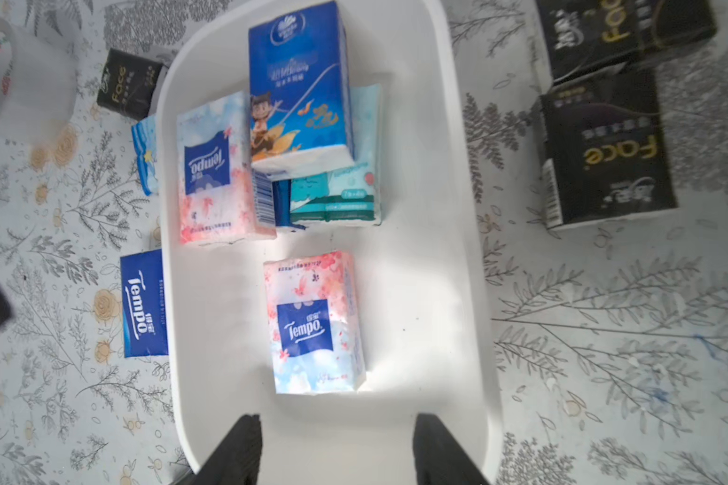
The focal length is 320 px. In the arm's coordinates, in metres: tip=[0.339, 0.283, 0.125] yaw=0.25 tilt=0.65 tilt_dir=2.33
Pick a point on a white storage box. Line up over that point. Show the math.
White storage box: pixel (337, 481)
Where the gripper would land: (398, 357)
Offset right in the picture ≈ -0.028 m
Offset up in the picture ≈ -0.056 m
Picture right, in the arm's axes = (cos(yaw), sin(yaw)) = (cos(0.25), sin(0.25)) = (0.969, 0.247)
Picture up, in the arm's axes = (-sin(yaw), cos(yaw)) = (-0.247, 0.969)
Move = offset right × picture right + offset up × picture up = -0.028 × (0.969, 0.247) + (-0.056) × (-0.247, 0.969) = (-0.013, -0.061) m
Goal = tip + move = (0.339, 0.283) + (-0.013, -0.061) = (0.326, 0.222) m
Distance to move = √((-0.013)² + (-0.061)²) = 0.062 m
Lined up before moving (within 0.02 m)? 0.062 ≥ 0.02, so no
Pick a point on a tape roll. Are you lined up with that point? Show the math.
Tape roll: pixel (17, 88)
Where the gripper would land: (398, 357)
Offset right in the picture ≈ -0.319 m
Offset up in the picture ≈ 0.198 m
Picture right, in the arm's axes = (cos(yaw), sin(yaw)) = (cos(0.25), sin(0.25)) = (0.969, 0.247)
Picture up, in the arm's axes = (-sin(yaw), cos(yaw)) = (-0.247, 0.969)
Move = offset right × picture right + offset up × picture up = -0.319 × (0.969, 0.247) + 0.198 × (-0.247, 0.969) = (-0.358, 0.113) m
Goal = tip + move = (0.339, 0.283) + (-0.358, 0.113) = (-0.019, 0.396) m
Distance to move = √((-0.358)² + 0.113²) = 0.375 m
Lined up (within 0.02 m)? 0.375 ≥ 0.02, so no
